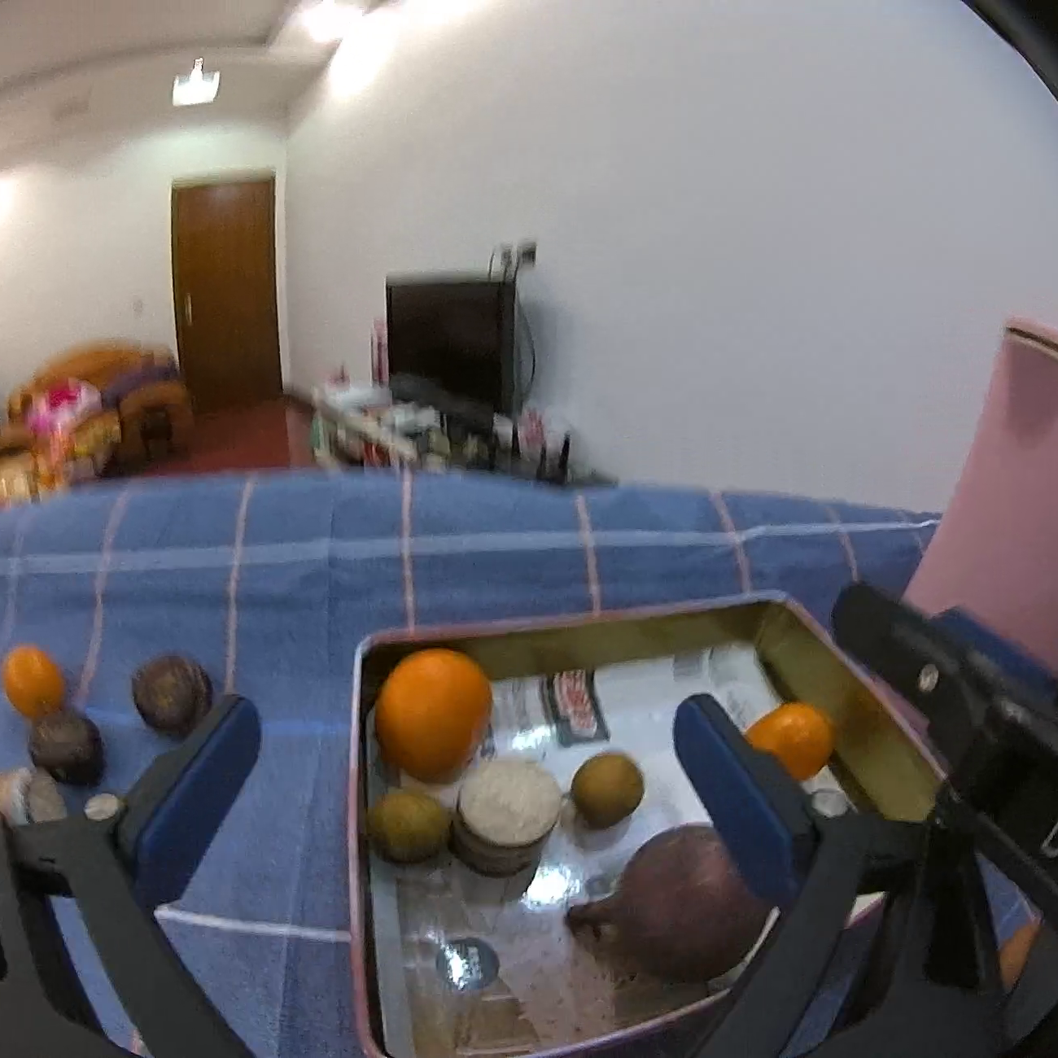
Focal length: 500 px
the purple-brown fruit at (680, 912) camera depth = 89 millimeters.
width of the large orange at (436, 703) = 37 millimeters.
